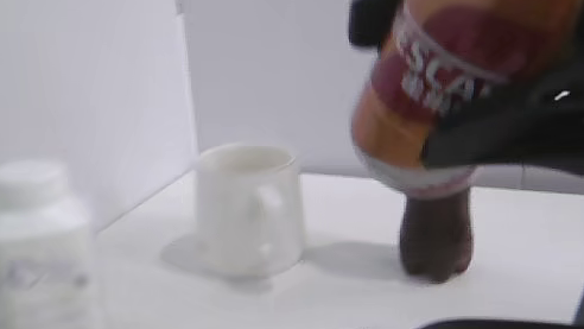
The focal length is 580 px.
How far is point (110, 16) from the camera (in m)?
0.54
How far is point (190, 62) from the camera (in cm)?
67.9
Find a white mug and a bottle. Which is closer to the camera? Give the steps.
White mug: at (251, 228), depth ≈ 44.4 cm
Bottle: at (45, 295), depth ≈ 33.8 cm
Depths: 33.8 < 44.4
Closer: bottle
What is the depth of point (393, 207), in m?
0.60
